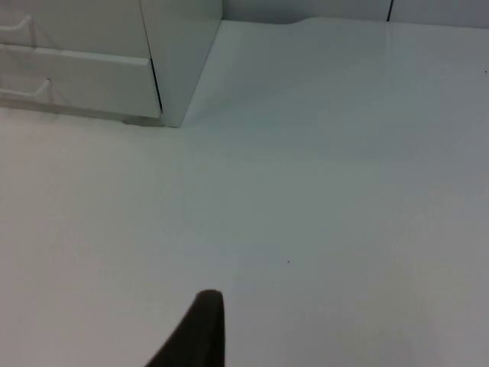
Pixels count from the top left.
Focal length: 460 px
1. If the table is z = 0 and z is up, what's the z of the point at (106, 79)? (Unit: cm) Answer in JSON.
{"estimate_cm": 7.2}
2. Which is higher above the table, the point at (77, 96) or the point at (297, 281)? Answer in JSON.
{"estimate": "point at (77, 96)"}
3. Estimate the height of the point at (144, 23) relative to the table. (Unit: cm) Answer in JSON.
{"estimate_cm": 13.8}
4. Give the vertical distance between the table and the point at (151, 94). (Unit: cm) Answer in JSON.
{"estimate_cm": 5.5}
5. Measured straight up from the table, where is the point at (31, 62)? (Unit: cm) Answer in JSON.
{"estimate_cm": 8.7}
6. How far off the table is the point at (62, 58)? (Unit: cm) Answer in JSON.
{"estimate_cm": 9.5}
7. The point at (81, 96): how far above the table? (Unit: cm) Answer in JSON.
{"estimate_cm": 4.3}
